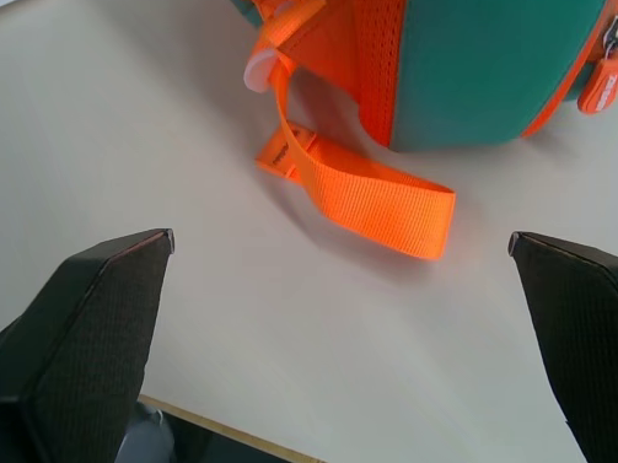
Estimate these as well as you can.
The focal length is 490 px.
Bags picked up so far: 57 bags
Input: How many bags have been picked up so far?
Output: 57 bags
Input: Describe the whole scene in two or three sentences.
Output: Two dark gripper fingers reach in from the left and right over a pale, flat surface. At the top is part of a teal and orange fabric item that looks like a bag, with a zipper pull at the right and an orange strap hanging off it. At the bottom left, the edge of the surface is visible with a darker area beyond it.
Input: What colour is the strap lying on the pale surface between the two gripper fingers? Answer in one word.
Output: Orange
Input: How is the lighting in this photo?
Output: The lighting is fairly even, with soft shadows on the pale surface.
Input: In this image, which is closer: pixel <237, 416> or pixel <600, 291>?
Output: pixel <600, 291>
